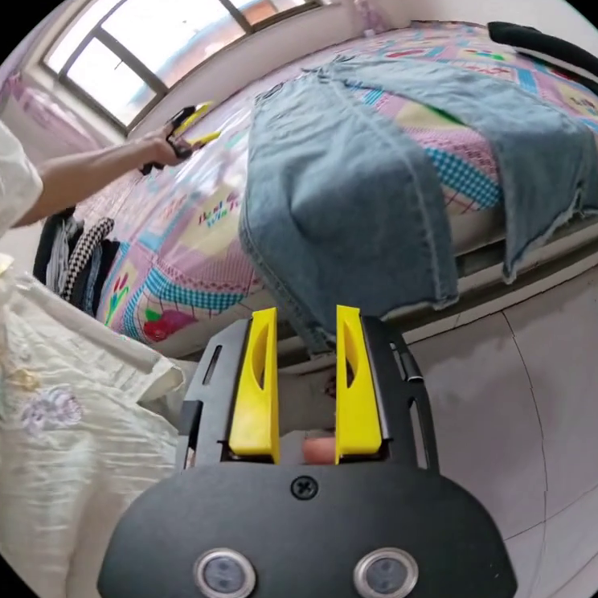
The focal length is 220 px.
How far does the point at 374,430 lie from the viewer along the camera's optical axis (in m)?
0.06

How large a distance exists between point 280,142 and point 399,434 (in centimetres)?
39.7

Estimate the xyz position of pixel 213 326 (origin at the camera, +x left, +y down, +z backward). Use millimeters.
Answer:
(154, 48, -385)

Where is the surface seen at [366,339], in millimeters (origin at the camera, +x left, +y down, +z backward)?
(-29, 17, -92)

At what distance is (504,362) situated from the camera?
1.948 ft

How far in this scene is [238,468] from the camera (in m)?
0.05

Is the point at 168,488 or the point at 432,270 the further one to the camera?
the point at 432,270

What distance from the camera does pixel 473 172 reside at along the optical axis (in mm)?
190

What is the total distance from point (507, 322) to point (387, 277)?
0.77 meters

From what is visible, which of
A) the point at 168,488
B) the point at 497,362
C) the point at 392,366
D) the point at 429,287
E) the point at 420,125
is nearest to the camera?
the point at 168,488

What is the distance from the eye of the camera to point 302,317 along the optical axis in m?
0.34

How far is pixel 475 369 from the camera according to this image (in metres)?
0.65

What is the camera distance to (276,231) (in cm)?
25.7

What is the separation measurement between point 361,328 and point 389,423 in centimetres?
4.7

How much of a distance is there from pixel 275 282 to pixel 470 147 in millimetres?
295

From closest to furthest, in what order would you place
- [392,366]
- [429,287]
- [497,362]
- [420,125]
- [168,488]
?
[168,488] → [392,366] → [420,125] → [429,287] → [497,362]

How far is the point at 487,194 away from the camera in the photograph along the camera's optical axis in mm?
205

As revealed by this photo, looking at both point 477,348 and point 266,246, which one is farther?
point 477,348

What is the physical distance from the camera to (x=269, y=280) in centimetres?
29.3

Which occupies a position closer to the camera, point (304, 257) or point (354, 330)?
point (354, 330)

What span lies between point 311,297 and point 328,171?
162 mm

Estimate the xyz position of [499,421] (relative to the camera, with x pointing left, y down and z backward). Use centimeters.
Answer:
(-70.6, 42.0, -51.5)

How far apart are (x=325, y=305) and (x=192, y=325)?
245mm
